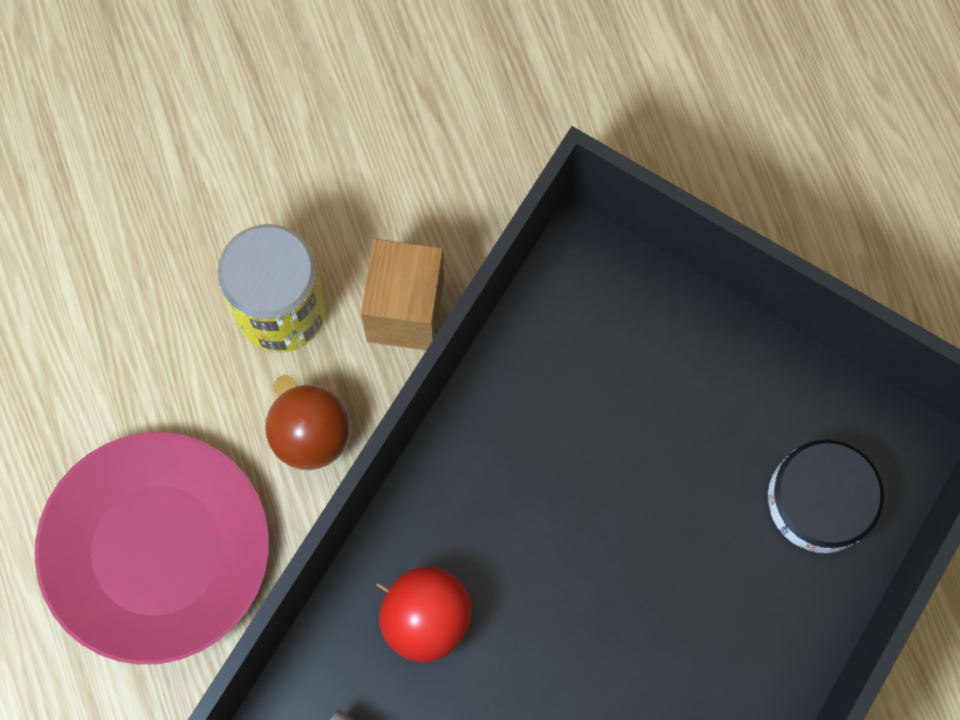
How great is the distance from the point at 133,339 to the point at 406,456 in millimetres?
241

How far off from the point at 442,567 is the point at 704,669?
217 millimetres

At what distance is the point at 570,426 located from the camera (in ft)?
4.343

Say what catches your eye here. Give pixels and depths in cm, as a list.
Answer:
- can (826,496): 127.7 cm

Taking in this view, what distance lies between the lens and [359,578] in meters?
1.292

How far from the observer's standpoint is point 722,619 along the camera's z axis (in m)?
1.288

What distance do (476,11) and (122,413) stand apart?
0.451m

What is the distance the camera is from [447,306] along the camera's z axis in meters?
1.350

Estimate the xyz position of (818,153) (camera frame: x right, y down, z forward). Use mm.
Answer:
(283, -173, 1387)

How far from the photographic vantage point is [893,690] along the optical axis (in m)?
1.279

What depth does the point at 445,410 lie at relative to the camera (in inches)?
52.19

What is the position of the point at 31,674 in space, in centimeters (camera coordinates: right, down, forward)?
(-34.4, 24.1, 127.3)

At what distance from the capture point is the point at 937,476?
131.8 cm

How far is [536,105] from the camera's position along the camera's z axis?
1.395 metres

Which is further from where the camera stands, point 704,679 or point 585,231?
point 585,231

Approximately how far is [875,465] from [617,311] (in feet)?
0.784

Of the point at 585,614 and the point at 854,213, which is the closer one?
the point at 585,614
